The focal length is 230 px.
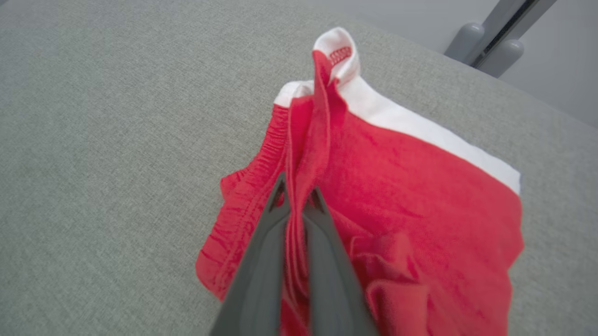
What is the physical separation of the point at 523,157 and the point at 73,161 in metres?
0.339

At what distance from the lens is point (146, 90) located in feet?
0.622

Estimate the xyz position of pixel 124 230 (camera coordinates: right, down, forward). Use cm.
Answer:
(-11.4, 4.4, 14.6)

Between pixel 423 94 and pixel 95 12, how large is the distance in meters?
0.350

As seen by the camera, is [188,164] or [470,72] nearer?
[188,164]

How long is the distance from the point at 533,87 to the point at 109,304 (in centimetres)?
66.0

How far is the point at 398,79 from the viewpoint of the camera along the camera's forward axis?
19.6 centimetres

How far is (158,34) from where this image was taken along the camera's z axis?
0.717 feet

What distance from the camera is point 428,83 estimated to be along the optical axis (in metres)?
0.195

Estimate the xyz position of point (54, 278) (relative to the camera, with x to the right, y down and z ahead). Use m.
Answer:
(-0.158, 0.075, 0.139)

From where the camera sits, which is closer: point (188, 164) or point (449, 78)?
point (188, 164)

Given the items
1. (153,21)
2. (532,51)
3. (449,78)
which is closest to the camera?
(449,78)

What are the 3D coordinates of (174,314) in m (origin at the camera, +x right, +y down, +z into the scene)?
(-0.071, 0.087, 0.128)

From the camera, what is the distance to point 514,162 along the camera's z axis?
16.3 centimetres

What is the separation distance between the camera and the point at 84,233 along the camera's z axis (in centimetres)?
14.7

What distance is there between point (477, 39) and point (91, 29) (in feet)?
1.839

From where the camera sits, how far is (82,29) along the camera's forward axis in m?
0.229

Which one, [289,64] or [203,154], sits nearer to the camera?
[203,154]

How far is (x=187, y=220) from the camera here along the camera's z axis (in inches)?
5.78

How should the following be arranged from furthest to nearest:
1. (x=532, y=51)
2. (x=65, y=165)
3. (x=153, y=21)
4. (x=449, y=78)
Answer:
1. (x=532, y=51)
2. (x=153, y=21)
3. (x=449, y=78)
4. (x=65, y=165)

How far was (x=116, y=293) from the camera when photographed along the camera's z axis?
5.27 inches

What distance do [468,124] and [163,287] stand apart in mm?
242

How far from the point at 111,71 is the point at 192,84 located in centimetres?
8.1
